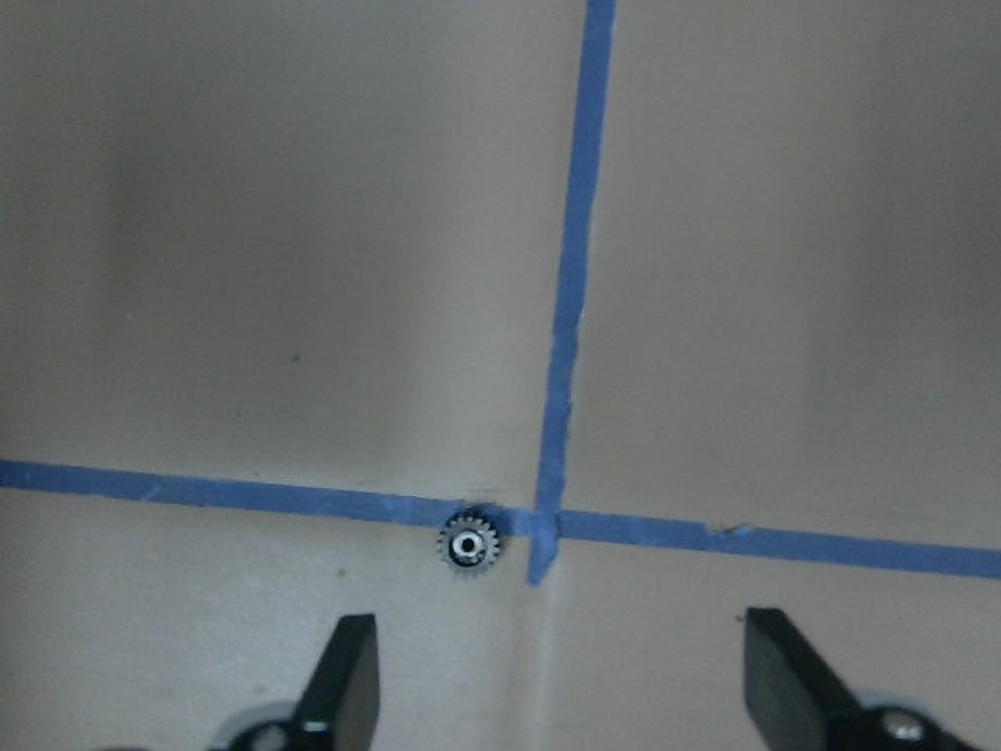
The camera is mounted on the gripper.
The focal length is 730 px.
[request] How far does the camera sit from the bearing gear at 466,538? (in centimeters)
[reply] About 25.4 centimeters.
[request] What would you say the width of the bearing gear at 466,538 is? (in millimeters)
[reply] Maybe 21 millimeters.
